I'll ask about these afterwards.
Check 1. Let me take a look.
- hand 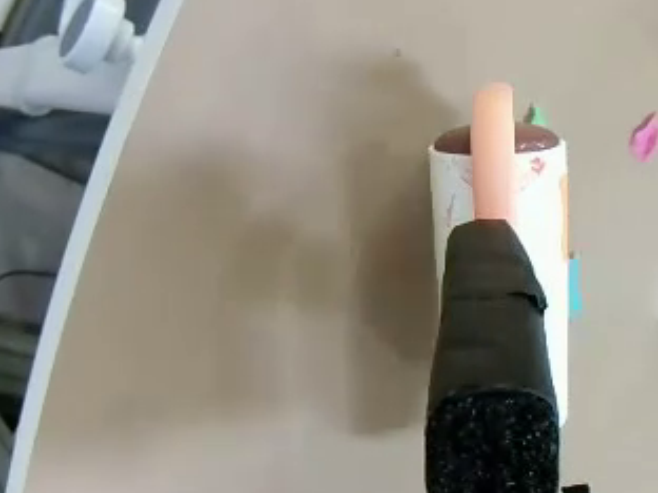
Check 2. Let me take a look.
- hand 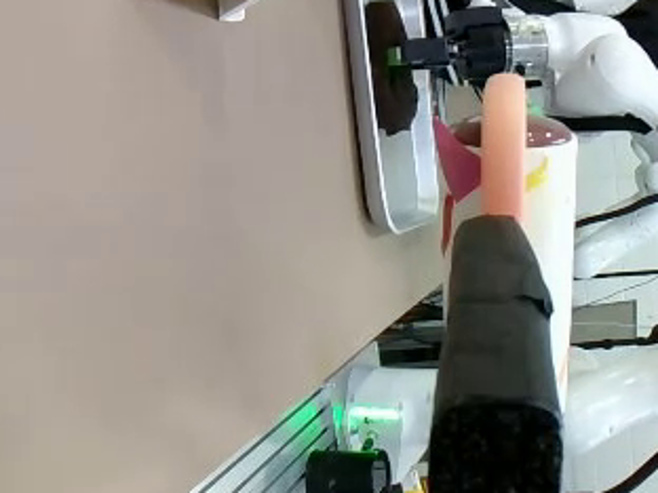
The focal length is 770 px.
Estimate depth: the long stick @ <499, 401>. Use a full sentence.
From the viewpoint of this photo, the long stick @ <499, 401> is 10.1cm away.

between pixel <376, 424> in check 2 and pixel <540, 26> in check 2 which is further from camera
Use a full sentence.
Of pixel <376, 424> in check 2 and pixel <540, 26> in check 2, the more distant from the viewpoint is pixel <376, 424> in check 2.

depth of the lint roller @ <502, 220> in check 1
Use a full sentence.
Relative to the camera, the lint roller @ <502, 220> in check 1 sits at a depth of 15.6cm.

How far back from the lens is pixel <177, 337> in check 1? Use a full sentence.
The camera sees pixel <177, 337> in check 1 at a depth of 22.2cm.

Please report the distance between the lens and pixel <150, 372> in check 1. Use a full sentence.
Along the camera's viewing axis, pixel <150, 372> in check 1 is 21.8cm out.

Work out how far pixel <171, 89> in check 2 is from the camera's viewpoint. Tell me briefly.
The camera depth at pixel <171, 89> in check 2 is 52.6cm.

